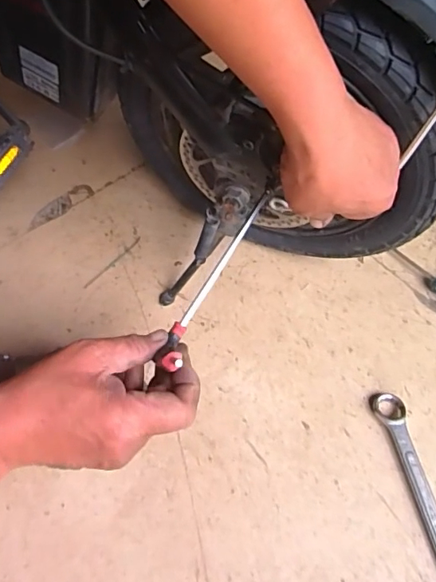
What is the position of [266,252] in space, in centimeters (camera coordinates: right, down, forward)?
(6.2, -5.3, 65.6)

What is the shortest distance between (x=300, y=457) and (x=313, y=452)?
0.55 inches

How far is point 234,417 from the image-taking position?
21.77 inches

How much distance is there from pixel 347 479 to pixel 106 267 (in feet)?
1.20

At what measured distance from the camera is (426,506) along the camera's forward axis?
1.663 feet

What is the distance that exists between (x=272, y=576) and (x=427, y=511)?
15.6 centimetres

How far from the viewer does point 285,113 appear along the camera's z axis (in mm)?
303

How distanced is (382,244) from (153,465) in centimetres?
33.1

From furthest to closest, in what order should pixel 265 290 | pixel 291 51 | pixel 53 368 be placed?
pixel 265 290 > pixel 53 368 > pixel 291 51

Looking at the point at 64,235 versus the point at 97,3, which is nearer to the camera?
the point at 97,3

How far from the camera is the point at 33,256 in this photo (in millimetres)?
648

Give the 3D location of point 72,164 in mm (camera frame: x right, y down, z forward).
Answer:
(-225, -195, 722)

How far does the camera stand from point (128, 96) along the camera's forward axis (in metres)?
0.52

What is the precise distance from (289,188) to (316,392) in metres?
0.28

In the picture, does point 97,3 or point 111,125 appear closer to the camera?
point 97,3

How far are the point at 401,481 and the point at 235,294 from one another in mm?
256

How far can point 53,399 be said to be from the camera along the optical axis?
0.33m

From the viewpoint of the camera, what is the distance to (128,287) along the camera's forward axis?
2.058 ft

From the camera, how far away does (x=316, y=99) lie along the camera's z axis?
292 mm

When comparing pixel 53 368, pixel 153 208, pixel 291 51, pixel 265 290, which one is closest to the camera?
pixel 291 51

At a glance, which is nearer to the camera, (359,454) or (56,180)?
(359,454)

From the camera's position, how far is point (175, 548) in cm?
49.3

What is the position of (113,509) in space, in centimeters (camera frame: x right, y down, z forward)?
(-10.4, 21.1, 50.3)
